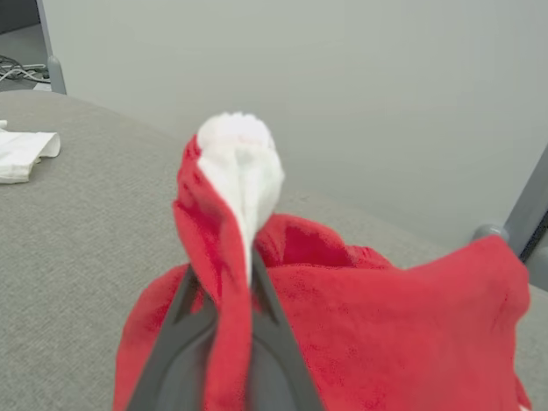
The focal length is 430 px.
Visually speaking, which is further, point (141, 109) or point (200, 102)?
point (141, 109)

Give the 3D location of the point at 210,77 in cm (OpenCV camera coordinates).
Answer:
(-10.8, -21.6, 73.1)

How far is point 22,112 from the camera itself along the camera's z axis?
467 mm

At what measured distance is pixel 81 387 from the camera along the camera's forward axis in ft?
0.623

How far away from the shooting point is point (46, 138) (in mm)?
364

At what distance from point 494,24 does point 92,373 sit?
507 mm

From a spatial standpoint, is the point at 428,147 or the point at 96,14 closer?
the point at 428,147

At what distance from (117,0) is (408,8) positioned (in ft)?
1.726

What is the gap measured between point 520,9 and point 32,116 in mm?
526

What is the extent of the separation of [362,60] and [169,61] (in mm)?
364

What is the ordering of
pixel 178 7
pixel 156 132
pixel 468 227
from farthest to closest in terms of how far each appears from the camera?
pixel 178 7 > pixel 468 227 > pixel 156 132

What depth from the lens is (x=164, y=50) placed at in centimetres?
76.6

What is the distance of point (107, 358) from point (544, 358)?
0.239 metres

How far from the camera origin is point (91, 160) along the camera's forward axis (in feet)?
1.227

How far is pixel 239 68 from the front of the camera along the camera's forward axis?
68.9 centimetres

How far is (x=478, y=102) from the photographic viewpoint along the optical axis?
20.57 inches

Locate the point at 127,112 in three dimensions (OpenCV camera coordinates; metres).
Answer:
(-0.314, -0.200, 0.906)

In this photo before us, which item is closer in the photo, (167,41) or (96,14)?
(167,41)

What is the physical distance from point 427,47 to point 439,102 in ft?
0.213

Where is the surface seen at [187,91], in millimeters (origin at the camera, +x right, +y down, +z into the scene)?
(-158, -206, 778)

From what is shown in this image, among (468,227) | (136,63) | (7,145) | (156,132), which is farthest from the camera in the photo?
(136,63)

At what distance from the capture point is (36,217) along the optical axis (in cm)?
29.3

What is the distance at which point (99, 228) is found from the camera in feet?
0.950
